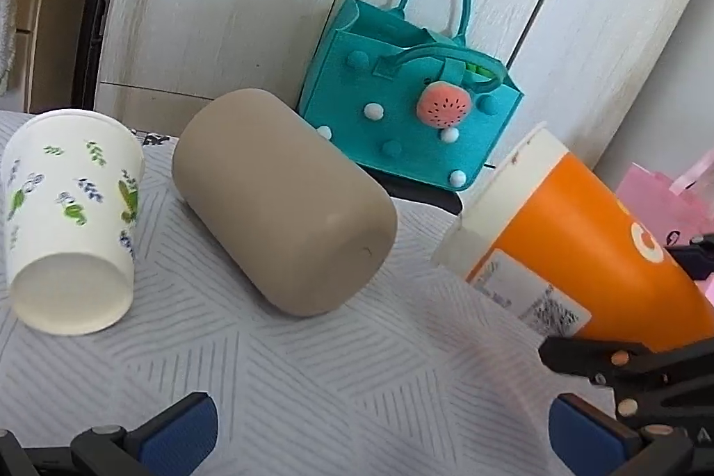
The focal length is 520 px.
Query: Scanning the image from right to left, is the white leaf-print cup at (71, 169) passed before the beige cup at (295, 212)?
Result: no
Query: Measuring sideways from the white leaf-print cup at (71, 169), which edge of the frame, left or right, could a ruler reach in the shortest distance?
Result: left
